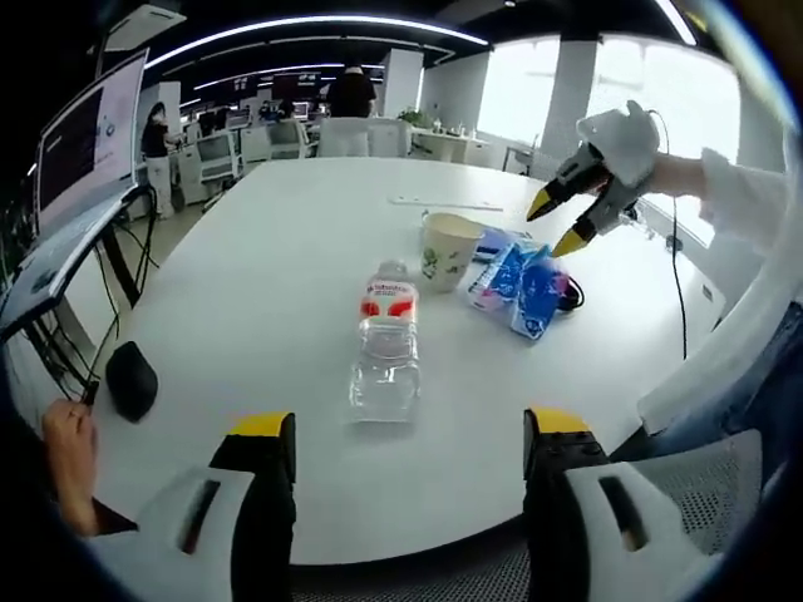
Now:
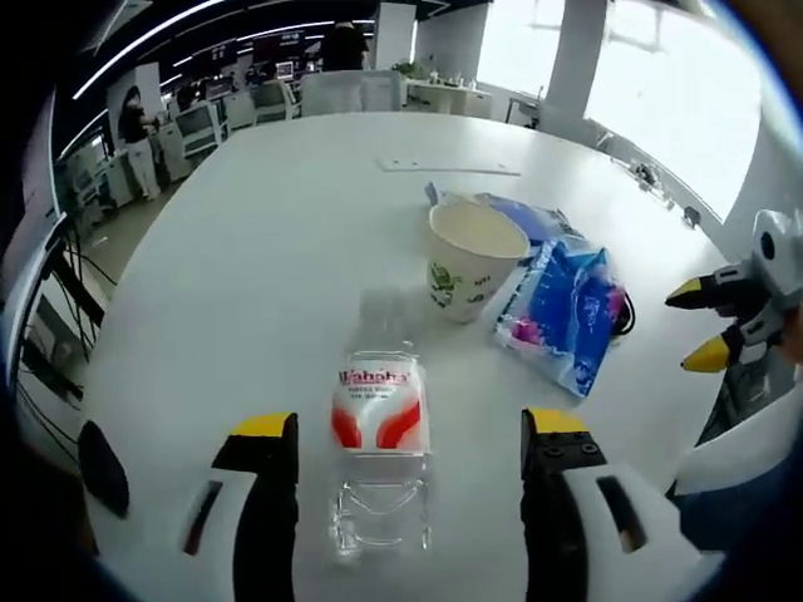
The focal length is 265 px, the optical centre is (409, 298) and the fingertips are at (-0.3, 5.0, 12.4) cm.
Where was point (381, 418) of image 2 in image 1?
[392, 303]
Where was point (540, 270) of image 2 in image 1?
[499, 262]
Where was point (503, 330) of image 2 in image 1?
[471, 295]
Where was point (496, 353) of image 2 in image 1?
[466, 310]
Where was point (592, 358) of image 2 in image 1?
[542, 316]
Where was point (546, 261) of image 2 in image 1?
[504, 257]
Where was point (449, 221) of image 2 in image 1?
[436, 219]
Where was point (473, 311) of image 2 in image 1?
[451, 283]
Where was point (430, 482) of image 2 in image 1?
[420, 375]
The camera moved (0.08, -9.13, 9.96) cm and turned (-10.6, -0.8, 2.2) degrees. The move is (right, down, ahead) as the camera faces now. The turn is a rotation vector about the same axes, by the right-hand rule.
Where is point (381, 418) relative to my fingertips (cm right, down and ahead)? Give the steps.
Same point in image 1: (392, 303)
Lens distortion: small
Corrected for the turn = (392, 303) rotated by (10.6, 0.8, -2.2) degrees = (395, 254)
Parallax in y = 254 - 418 = -164 px
Pixels from centre = 254 - 298 = -44 px
Depth = (focal length · move down - pixels from centre · move ahead) / parallax = (265 · (-9.13) - (-44) · 9.96) / (-164) = (-2419.45 - (-438.24)) / (-164) = -1981.21 / (-164) = 12.1 cm
Right of the camera ≈ -1.4 cm
Down from the camera ≈ 5.9 cm
Offset = (right, down, depth) - fingertips = (-1.4, 5.9, 12.1) - (-0.3, 5.0, 12.4) = (-1.1, 0.9, -0.3) cm
Between the fingers? yes
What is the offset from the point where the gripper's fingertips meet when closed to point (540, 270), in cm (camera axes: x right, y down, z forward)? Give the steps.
Same point in image 1: (499, 262)
Lens distortion: small
Corrected for the turn = (499, 262) rotated by (10.6, 0.8, -2.2) degrees = (505, 206)
Parallax in y = 206 - 270 = -64 px
Pixels from centre = 206 - 298 = -92 px
Depth = (focal length · move down - pixels from centre · move ahead) / parallax = (265 · (-9.13) - (-92) · 9.96) / (-64) = (-2419.45 - (-916.32)) / (-64) = -1503.13 / (-64) = 23.5 cm
Right of the camera ≈ 12.8 cm
Down from the camera ≈ -2.8 cm
Offset = (right, down, depth) - fingertips = (12.8, -2.8, 23.5) - (-0.3, 5.0, 12.4) = (13.1, -7.8, 11.1) cm
Between the fingers? no
